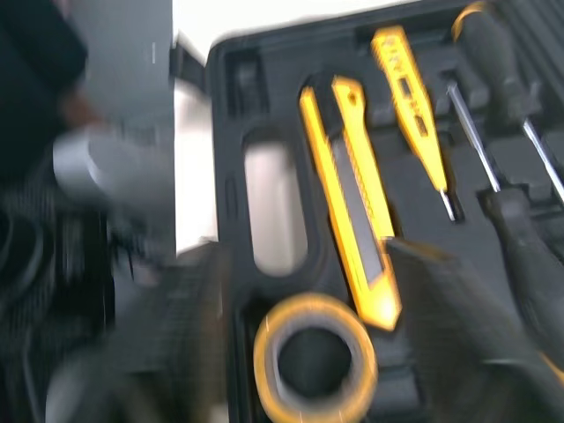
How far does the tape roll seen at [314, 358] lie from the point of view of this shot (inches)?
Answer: about 5.7 inches
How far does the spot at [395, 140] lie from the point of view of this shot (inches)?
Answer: about 7.6 inches
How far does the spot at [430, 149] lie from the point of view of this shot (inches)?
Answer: about 7.0 inches
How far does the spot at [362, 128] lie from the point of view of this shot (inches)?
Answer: about 7.3 inches
